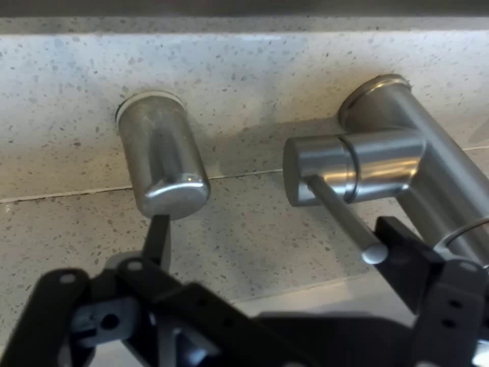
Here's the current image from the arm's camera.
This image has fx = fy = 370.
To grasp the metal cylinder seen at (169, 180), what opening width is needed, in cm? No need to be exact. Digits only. 4
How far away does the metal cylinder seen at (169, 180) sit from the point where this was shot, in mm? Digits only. 197
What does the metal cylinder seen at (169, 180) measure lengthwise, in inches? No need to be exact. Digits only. 3
